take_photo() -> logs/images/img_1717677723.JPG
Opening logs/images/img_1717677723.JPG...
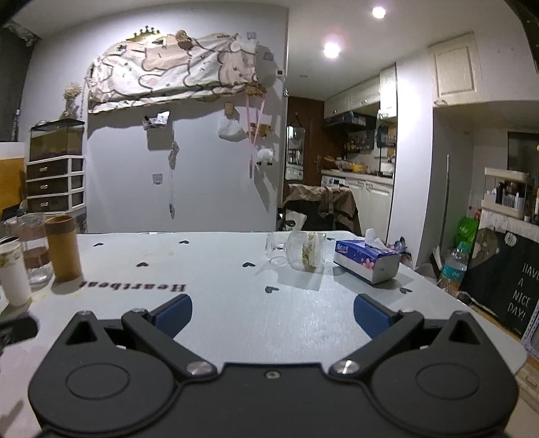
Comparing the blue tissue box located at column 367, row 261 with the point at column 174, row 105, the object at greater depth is the point at column 174, row 105.
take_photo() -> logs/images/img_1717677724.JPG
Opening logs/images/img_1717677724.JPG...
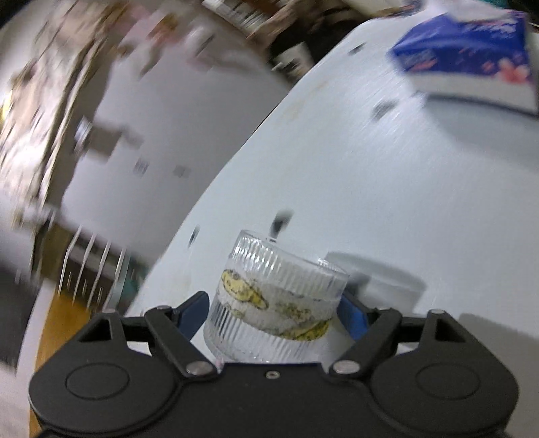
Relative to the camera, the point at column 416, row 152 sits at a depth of 16.4 centimeters.
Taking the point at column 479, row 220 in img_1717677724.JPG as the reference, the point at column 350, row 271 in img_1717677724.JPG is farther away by 5.8 centimeters.
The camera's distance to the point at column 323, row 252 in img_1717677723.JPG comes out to 53.7 centimeters.
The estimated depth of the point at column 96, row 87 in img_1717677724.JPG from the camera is 68.8 centimeters.
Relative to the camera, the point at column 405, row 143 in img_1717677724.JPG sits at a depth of 17.4 centimeters.
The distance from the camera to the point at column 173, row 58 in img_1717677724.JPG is 73.2 centimeters.
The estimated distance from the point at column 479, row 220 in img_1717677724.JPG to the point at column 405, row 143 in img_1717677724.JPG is 9.2 centimeters.
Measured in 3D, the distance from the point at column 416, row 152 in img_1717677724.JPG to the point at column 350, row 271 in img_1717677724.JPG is 10.5 centimeters.
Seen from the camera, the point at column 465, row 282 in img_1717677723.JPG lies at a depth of 124.6 centimeters.
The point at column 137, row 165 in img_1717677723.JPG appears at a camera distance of 118.1 centimeters.
